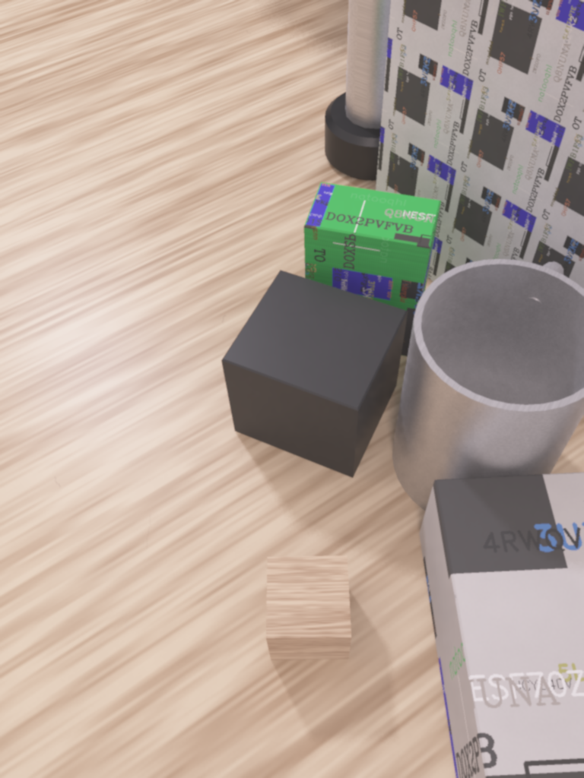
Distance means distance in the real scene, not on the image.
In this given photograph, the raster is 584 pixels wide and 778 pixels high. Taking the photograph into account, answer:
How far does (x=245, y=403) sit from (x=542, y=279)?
0.495ft

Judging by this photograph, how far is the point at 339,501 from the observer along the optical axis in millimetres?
364

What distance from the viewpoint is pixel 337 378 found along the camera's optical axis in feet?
1.071

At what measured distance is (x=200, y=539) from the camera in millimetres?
354

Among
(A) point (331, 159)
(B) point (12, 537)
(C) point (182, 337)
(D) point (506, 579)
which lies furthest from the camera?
(A) point (331, 159)

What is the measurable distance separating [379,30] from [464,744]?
1.251ft

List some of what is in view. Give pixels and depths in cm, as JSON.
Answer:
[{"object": "mug", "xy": [493, 356], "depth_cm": 36.0}]

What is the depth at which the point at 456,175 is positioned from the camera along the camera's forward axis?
37.7cm

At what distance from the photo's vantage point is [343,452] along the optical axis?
1.158 ft

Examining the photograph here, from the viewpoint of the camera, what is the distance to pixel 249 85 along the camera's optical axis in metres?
0.573

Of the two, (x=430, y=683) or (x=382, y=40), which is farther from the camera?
(x=382, y=40)

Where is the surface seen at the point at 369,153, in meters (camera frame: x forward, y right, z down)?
(0.480, 0.052, -0.158)

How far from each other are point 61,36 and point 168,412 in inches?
16.37

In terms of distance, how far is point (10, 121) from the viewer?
1.826ft

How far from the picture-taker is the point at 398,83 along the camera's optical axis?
1.212 feet

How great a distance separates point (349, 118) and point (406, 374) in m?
0.247

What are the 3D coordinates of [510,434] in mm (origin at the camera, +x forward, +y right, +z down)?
(280, 86, 18)

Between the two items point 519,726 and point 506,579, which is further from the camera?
point 506,579
